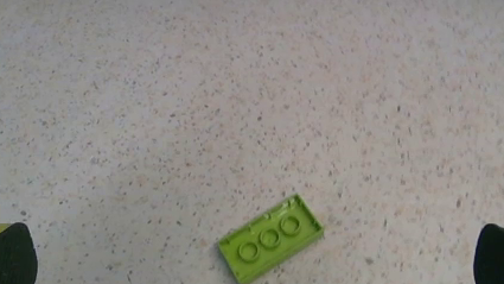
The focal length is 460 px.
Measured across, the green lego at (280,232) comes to 3 centimeters.
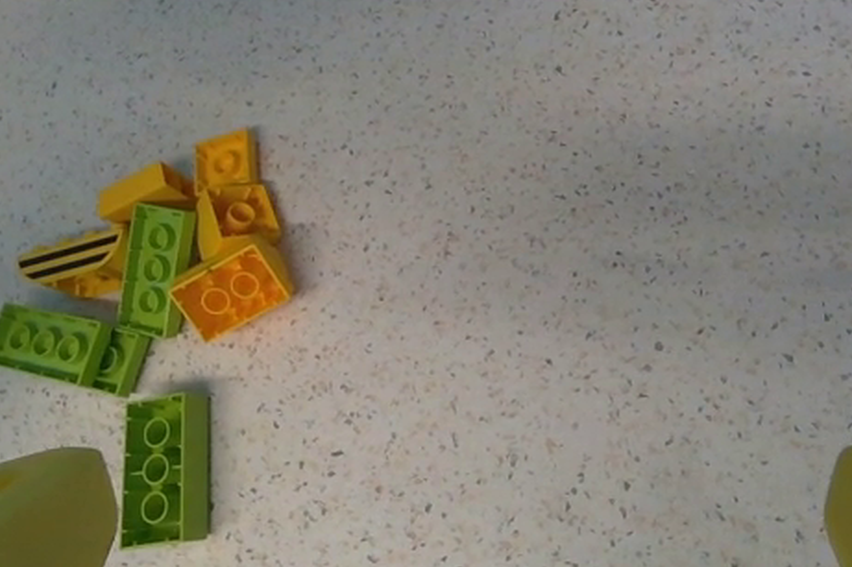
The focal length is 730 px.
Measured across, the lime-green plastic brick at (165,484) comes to 4 centimeters.
